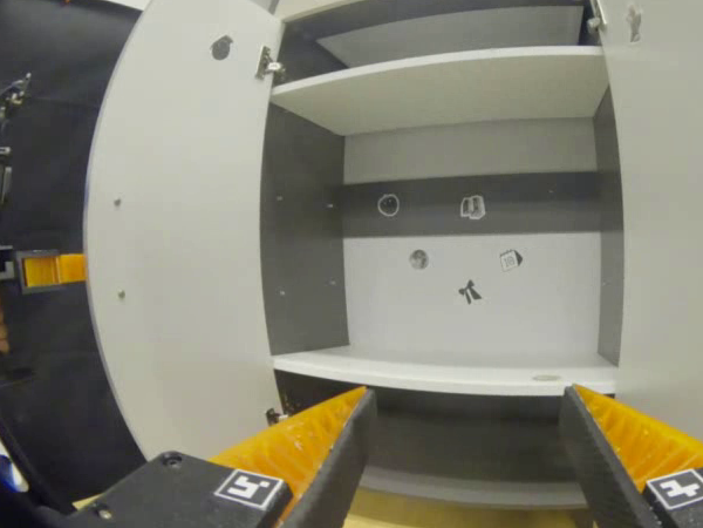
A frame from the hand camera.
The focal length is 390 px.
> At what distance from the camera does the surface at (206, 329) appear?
19.3 in.
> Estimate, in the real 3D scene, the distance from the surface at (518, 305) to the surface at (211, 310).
20.7 in.
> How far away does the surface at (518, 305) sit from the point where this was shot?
25.3 in.
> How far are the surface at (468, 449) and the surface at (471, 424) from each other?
3.2 in.
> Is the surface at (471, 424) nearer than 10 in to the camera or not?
Nope.
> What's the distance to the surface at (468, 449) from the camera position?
22.1 in.
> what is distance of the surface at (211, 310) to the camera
19.6 in.
